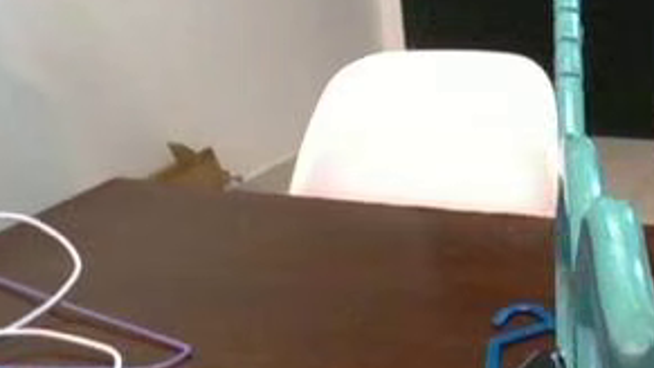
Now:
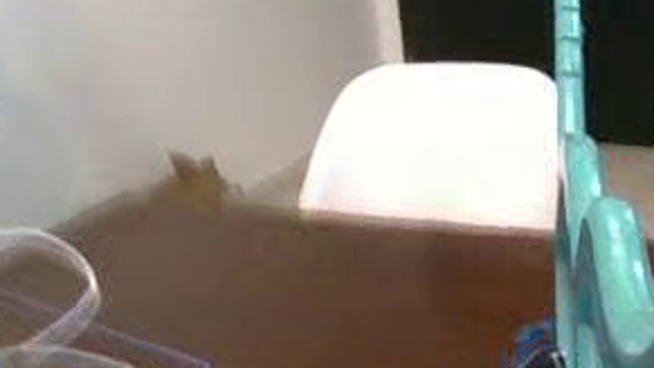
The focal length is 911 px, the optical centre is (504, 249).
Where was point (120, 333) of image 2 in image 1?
[103, 316]
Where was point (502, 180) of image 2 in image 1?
[490, 167]
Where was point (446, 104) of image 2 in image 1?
[434, 91]
